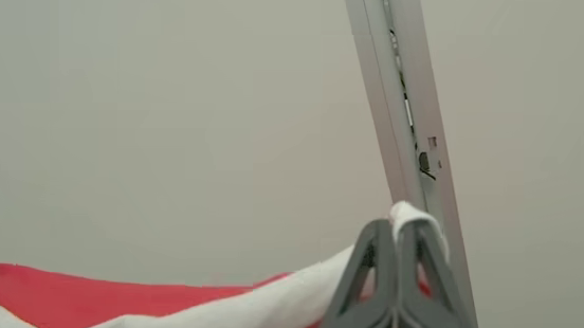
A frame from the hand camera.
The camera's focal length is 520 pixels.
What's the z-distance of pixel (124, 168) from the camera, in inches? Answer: Around 26.9 in
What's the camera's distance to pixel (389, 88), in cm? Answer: Around 53.3 cm
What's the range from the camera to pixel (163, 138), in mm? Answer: Around 650 mm
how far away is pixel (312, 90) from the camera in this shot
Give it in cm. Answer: Around 56.4 cm
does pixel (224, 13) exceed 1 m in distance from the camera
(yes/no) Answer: No
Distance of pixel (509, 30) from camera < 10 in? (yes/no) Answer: No
